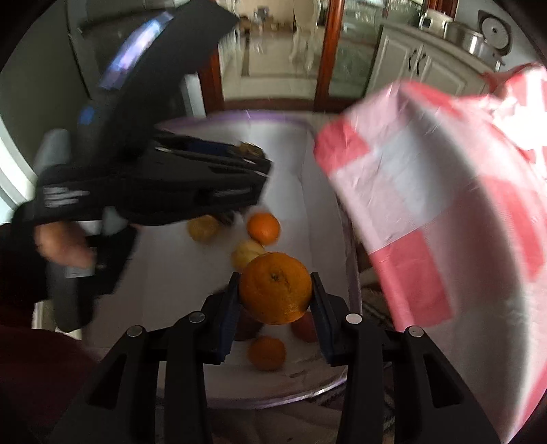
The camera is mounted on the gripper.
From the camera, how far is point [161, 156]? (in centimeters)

approx. 7.9cm

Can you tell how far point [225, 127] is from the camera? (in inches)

approx. 11.0in

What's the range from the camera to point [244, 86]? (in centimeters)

approx. 147.9cm

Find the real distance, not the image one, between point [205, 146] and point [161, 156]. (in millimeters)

approx. 106mm

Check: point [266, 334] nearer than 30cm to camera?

yes

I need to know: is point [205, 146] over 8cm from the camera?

yes

